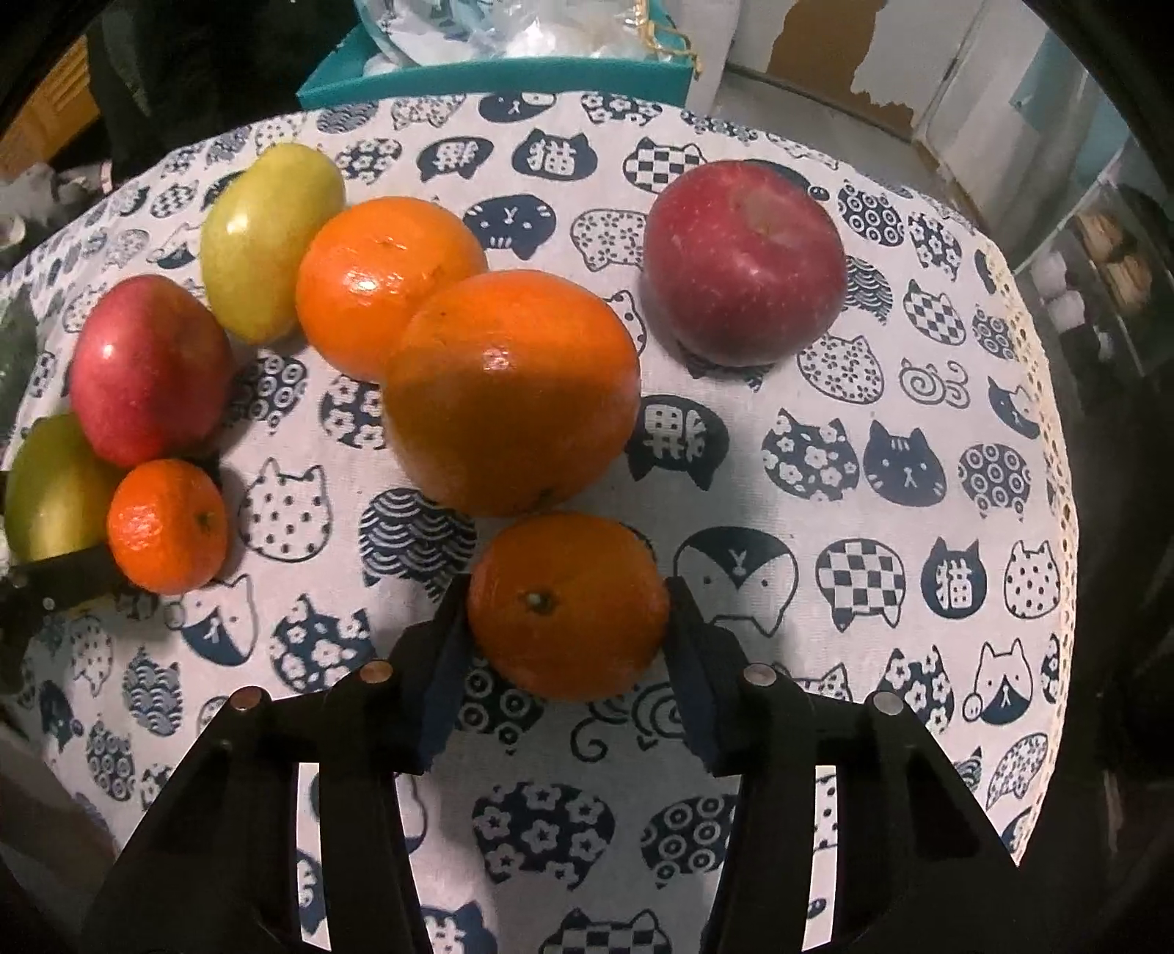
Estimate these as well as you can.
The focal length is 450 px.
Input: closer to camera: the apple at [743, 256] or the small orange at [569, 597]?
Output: The small orange.
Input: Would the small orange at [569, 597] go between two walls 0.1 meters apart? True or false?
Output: True.
